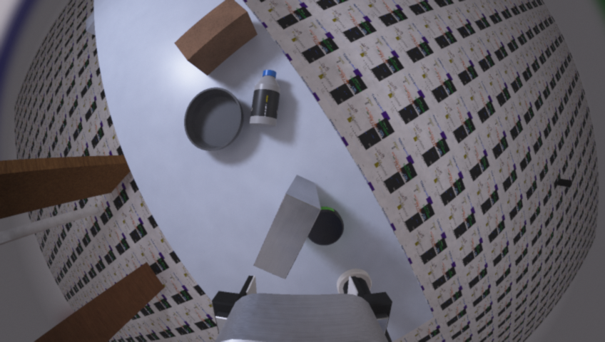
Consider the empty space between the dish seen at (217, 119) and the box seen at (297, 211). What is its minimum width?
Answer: 155mm
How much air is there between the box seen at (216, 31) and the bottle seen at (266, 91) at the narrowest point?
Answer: 110mm
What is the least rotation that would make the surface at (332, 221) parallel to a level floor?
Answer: 0°
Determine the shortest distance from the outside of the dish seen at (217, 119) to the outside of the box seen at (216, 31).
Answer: 55mm
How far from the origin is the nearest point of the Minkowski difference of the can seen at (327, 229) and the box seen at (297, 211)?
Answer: 17mm
